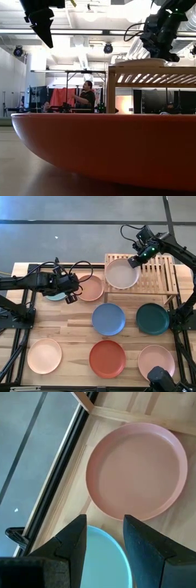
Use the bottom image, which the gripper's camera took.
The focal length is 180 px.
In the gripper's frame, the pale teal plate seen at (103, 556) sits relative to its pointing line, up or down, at 6.9 in down.
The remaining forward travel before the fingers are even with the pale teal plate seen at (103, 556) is 7.0 in.
